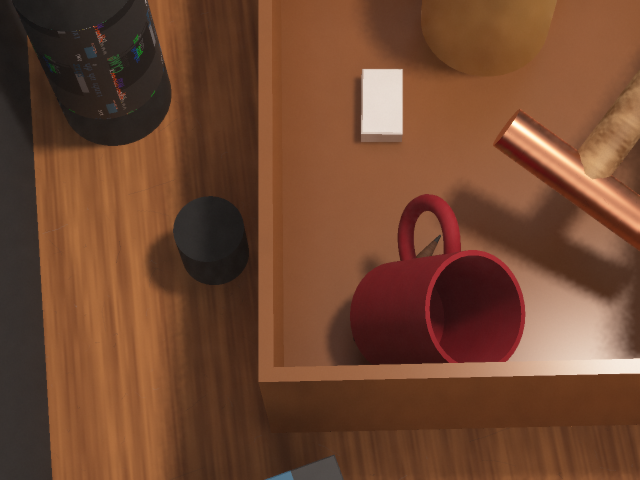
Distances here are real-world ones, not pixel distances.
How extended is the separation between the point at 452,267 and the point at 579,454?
5.52 inches

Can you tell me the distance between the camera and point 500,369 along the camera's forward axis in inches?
26.70

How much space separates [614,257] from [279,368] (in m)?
0.262

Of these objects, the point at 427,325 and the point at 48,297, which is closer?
the point at 427,325

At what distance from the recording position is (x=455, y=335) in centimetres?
78.9

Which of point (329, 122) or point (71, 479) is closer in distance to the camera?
point (71, 479)

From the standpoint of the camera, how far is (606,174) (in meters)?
0.749

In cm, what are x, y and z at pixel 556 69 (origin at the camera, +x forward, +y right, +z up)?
(87.6, 16.3, 11.7)

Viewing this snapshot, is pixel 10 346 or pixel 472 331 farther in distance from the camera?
pixel 472 331

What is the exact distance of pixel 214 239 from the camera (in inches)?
31.19

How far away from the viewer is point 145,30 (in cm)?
77.7

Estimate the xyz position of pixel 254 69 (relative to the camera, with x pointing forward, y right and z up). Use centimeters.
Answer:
(88.5, -4.5, 11.8)

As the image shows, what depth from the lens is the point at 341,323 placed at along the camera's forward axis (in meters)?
0.812

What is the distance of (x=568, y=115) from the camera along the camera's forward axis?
0.863m

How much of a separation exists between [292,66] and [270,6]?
0.120 m

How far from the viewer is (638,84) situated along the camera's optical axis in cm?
74.0

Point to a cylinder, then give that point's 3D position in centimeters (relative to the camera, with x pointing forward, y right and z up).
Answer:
(211,240), at (79.2, -6.7, 0.0)

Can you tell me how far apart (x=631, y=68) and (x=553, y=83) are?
0.055 m
